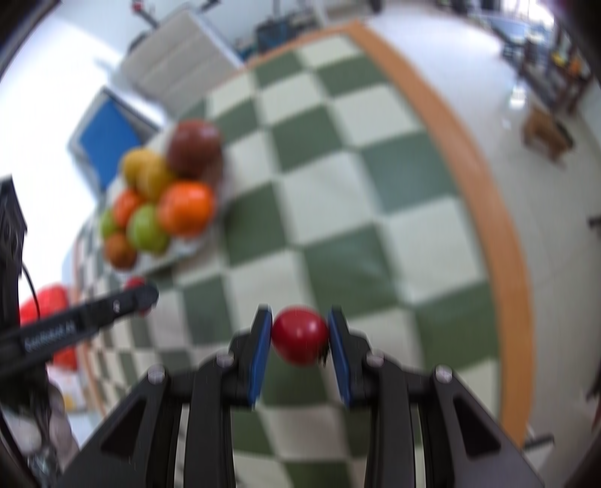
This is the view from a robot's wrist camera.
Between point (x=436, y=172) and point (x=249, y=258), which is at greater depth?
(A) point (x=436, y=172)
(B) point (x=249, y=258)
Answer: B
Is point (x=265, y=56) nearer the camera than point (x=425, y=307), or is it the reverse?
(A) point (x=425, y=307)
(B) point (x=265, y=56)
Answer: A
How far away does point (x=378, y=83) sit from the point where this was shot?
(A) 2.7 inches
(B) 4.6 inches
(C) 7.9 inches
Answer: C
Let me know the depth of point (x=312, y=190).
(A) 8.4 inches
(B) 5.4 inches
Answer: A
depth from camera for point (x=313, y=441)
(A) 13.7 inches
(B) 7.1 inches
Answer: B
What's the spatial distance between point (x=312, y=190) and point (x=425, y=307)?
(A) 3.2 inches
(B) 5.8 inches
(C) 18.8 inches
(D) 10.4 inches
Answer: B
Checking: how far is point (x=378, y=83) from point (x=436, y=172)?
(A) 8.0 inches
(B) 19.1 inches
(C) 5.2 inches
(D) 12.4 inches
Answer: C
